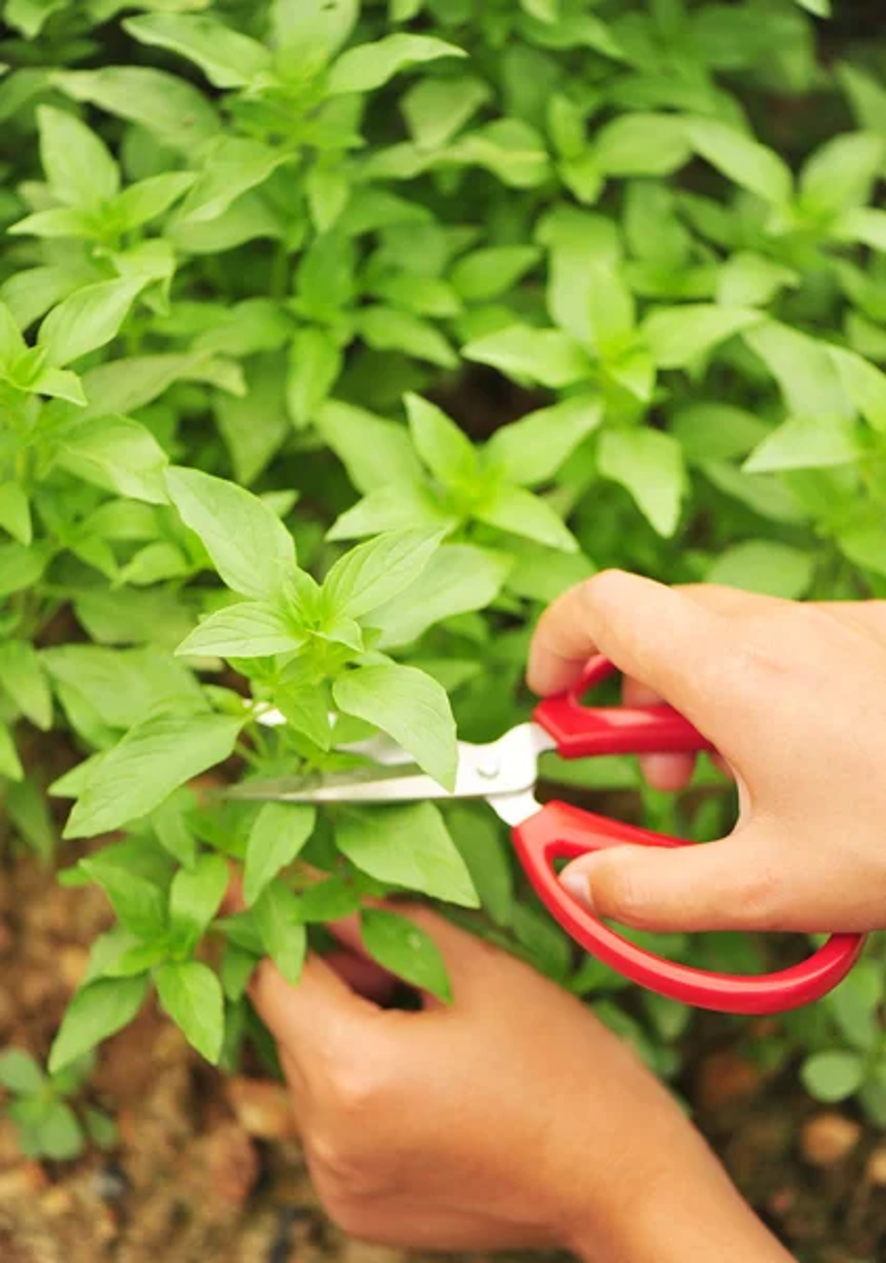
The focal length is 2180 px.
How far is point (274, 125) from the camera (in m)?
0.620
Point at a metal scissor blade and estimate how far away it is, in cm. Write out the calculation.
Location: (415, 784)
Edge pixels: (230, 796), (550, 746)
Span in pixels = sqrt((550 - 230)^2 + (796 - 746)^2) = 324 px
True span: about 8.4 cm
Distance from the camera = focal length * true span / span in pixels = 2180 * 8.4 / 324 = 56.5 cm
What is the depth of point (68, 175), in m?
0.609
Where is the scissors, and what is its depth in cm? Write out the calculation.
Location: (571, 834)
Edge pixels: (268, 714), (836, 979)
Span in pixels = sqrt((836 - 268)^2 + (979 - 714)^2) = 627 px
True span: about 15.8 cm
Distance from the camera = focal length * true span / span in pixels = 2180 * 15.8 / 627 = 54.9 cm
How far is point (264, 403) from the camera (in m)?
0.659
